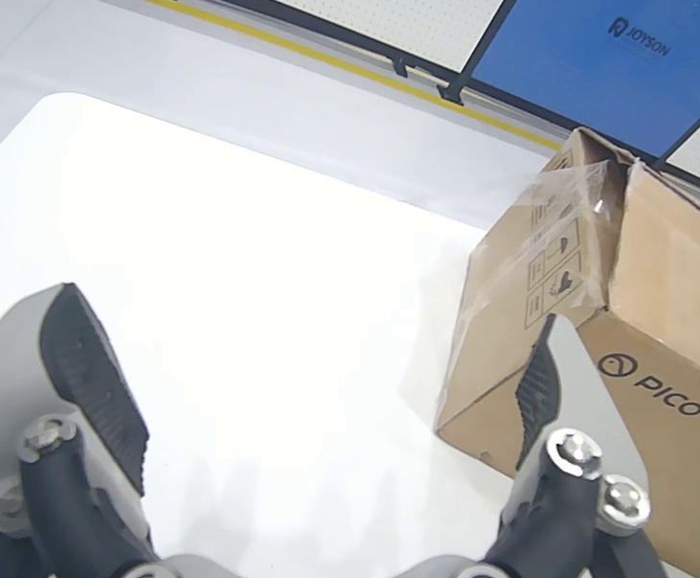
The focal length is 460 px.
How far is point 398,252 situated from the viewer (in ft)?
1.507

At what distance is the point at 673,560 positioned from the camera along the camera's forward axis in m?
0.345

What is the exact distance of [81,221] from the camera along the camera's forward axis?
32.9 centimetres

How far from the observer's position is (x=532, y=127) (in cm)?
261.4

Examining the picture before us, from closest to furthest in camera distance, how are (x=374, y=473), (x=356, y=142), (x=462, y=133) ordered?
(x=374, y=473) < (x=356, y=142) < (x=462, y=133)

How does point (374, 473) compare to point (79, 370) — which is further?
point (374, 473)

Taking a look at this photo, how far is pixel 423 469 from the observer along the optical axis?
0.324 metres

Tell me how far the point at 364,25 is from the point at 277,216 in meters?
2.063

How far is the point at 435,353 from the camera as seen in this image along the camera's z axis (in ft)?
1.304

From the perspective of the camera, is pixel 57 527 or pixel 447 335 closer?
pixel 57 527

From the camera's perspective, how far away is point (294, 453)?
29.2 centimetres

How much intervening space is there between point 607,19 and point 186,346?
105.74 inches

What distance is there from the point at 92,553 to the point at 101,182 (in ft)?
1.185

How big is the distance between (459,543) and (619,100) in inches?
113.52

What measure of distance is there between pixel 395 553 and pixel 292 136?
5.020 feet

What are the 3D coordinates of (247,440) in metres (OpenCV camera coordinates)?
(-0.064, 0.096, 0.284)

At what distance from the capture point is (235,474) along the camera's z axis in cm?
26.9

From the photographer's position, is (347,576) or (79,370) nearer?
(79,370)

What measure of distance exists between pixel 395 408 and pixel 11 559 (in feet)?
0.956

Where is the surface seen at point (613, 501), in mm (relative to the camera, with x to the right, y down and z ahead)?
(47, 38, 83)

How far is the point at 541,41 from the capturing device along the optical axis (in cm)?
227.1

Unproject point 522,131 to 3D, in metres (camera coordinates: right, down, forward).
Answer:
(0.927, -0.847, 2.525)

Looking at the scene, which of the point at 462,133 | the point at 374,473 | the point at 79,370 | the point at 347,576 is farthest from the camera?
the point at 462,133
